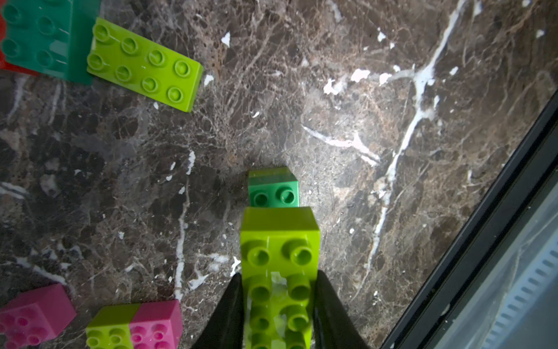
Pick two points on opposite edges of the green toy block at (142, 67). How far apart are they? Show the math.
Actual size ~ 3.2 cm
Edges: (133, 90), (153, 42)
Apparent size = sqrt((153 - 133)**2 + (90 - 42)**2) = 52 px
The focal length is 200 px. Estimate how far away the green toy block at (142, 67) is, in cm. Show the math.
Distance = focal length * actual size / apparent size = 200 * 3.2 / 52 = 12.3 cm
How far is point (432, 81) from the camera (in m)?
0.155
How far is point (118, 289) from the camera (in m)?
0.166
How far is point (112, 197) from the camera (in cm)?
15.0
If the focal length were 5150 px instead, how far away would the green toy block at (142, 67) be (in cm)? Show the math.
Distance = focal length * actual size / apparent size = 5150 * 3.2 / 52 = 316.9 cm
